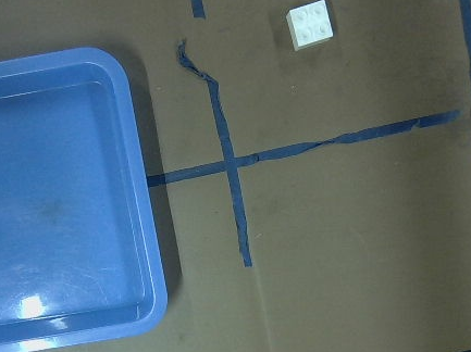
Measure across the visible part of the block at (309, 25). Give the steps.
Physical size ≈ 3.6 cm
Edge pixels: (289, 31), (330, 19)
Size in pixels = √((330 − 289)² + (31 − 19)²) = 43 px
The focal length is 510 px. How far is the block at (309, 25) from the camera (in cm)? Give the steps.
Depth = focal length × physical size ÷ size in pixels = 510 × 3.6 ÷ 43 = 42.7 cm
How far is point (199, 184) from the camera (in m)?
0.485
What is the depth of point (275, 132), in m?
0.476
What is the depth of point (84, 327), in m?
0.486
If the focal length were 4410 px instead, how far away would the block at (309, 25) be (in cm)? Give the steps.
Depth = focal length × physical size ÷ size in pixels = 4410 × 3.6 ÷ 43 = 369.2 cm
